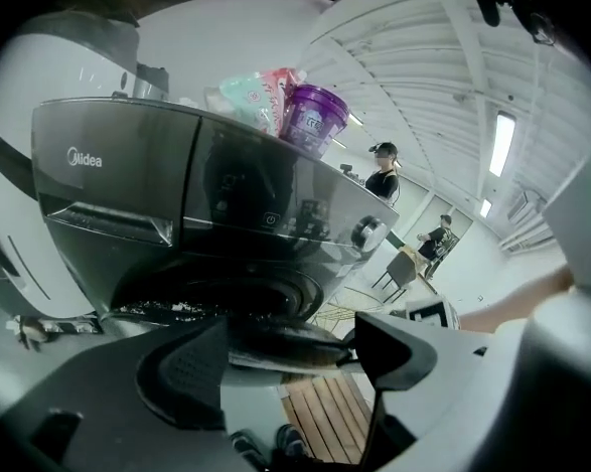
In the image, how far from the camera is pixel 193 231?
0.433ft

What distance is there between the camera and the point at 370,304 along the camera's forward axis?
5.815 feet

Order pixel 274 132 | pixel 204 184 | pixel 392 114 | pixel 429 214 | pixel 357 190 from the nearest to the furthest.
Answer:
pixel 204 184 → pixel 357 190 → pixel 274 132 → pixel 392 114 → pixel 429 214

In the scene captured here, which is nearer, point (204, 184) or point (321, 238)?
point (204, 184)

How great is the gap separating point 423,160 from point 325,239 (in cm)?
484.3

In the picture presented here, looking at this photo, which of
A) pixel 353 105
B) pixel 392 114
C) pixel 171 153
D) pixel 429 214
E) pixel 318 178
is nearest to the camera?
pixel 171 153

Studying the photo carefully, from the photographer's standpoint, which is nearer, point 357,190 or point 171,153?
point 171,153

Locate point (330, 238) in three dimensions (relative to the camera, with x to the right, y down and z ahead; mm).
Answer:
(52, 3, 223)

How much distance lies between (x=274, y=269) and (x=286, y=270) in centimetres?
2.1

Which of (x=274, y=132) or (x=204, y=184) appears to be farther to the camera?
(x=274, y=132)

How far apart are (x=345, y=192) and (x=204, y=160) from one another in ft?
0.517

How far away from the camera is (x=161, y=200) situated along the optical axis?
102 millimetres

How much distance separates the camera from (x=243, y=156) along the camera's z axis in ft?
0.374

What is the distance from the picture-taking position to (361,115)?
2.939 metres

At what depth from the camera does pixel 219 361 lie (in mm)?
62

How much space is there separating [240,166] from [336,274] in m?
0.267

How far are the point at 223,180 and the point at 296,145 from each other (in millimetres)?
303

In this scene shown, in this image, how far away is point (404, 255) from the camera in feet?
5.843

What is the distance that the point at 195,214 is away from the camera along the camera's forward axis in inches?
4.87

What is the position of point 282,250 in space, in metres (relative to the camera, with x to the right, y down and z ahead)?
(-0.017, 0.018, 0.195)

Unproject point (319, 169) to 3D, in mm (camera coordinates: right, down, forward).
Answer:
(25, -69, 150)

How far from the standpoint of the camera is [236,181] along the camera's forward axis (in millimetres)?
124

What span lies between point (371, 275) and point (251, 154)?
2824 mm
